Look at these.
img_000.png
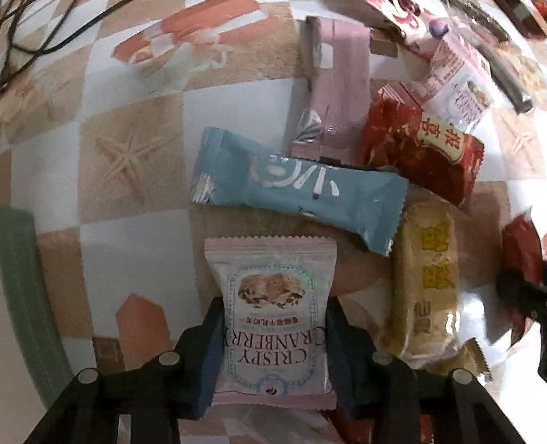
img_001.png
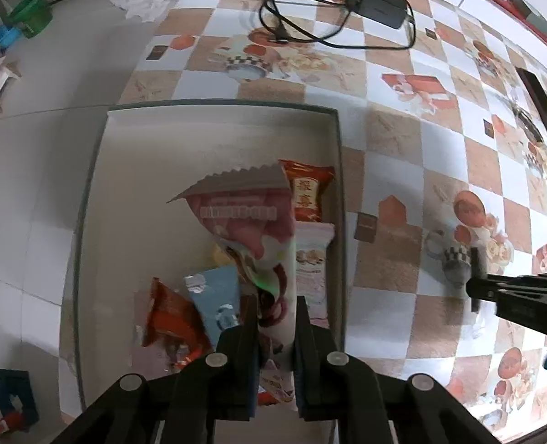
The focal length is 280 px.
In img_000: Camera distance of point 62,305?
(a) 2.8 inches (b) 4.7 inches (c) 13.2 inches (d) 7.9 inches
b
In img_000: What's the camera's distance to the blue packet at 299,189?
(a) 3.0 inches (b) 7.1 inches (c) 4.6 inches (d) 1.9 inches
c
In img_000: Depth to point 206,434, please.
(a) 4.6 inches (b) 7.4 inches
a
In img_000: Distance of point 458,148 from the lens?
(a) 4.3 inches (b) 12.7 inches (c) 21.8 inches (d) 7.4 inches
a
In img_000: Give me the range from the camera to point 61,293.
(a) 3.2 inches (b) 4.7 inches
b
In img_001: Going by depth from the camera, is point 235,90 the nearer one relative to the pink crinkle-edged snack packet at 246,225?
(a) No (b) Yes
a
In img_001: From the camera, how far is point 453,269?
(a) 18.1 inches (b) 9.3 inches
b
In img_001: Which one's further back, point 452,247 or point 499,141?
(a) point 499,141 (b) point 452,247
a
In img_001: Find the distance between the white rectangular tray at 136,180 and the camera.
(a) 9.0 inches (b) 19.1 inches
a
